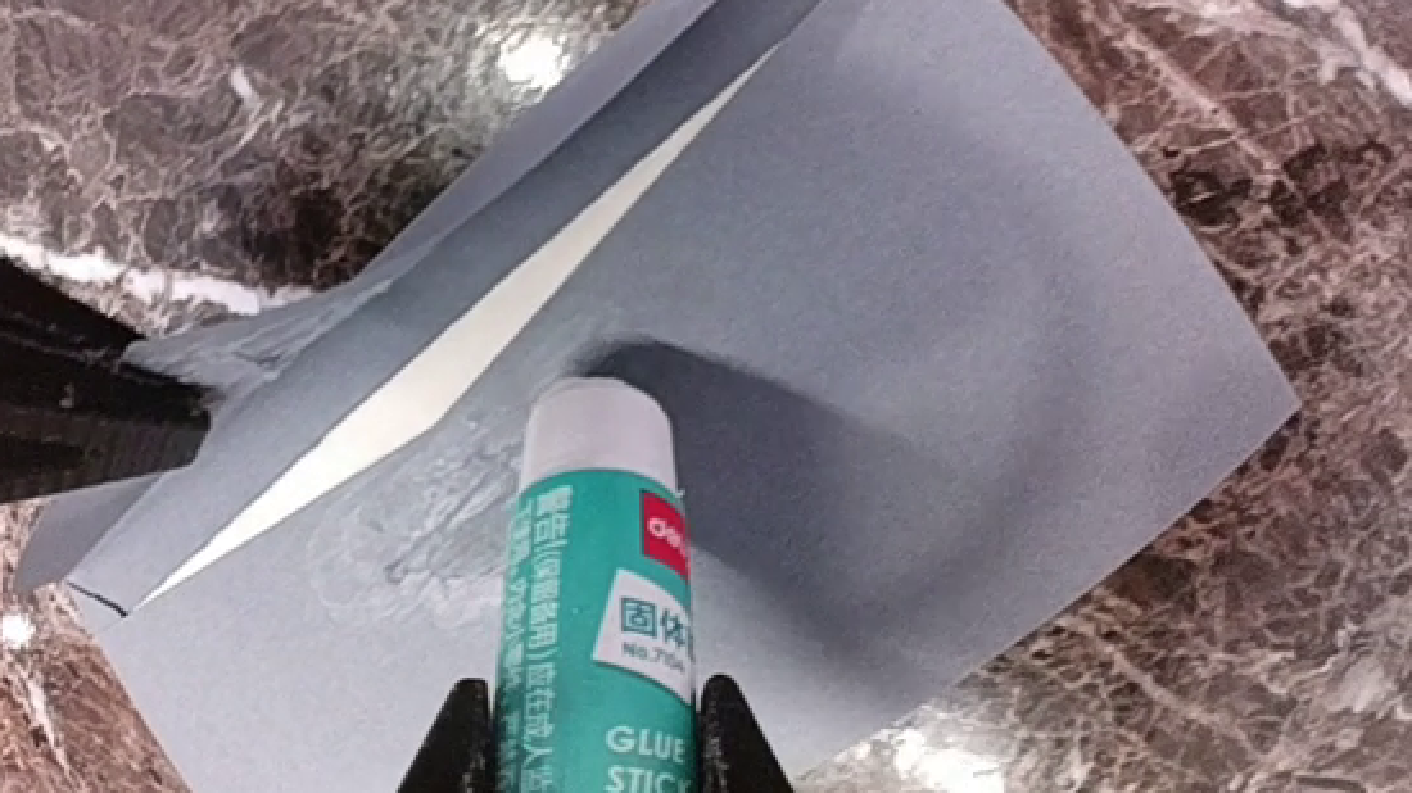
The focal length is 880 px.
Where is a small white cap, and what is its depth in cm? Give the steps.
Location: (594, 422)
Edge pixels: (527, 434), (671, 434)
Size in the image = 671 - 527 = 144 px
True size ≈ 1.9 cm
Distance from the camera = focal length × true size / size in the image = 880 × 1.9 / 144 = 11.6 cm
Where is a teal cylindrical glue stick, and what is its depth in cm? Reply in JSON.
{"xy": [594, 717], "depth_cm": 8.0}
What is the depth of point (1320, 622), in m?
0.10
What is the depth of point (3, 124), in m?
0.18
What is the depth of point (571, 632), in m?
0.09
